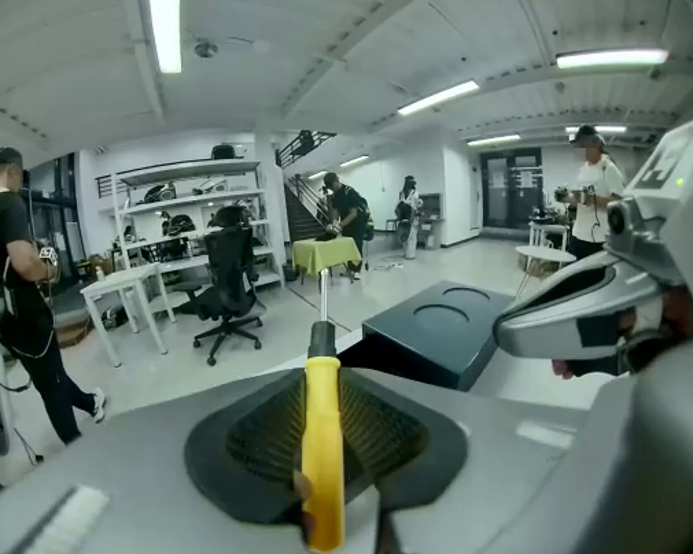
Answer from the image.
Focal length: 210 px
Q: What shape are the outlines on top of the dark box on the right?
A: Round, like circles
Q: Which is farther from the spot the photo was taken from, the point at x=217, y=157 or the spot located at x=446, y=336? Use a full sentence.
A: Of the point at x=217, y=157 and the spot located at x=446, y=336, the more remote from the camera is the point at x=217, y=157.
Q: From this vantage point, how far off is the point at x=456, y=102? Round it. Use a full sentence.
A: The estimated depth of the point at x=456, y=102 from the camera is 9 feet.
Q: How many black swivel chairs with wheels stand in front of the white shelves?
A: There is one black swivel chair in front of the shelves.
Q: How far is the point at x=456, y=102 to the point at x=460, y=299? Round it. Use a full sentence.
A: Measured point to point, the point at x=456, y=102 and the point at x=460, y=299 are 14 feet apart.
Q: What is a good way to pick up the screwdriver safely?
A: Grip it firmly by the handle
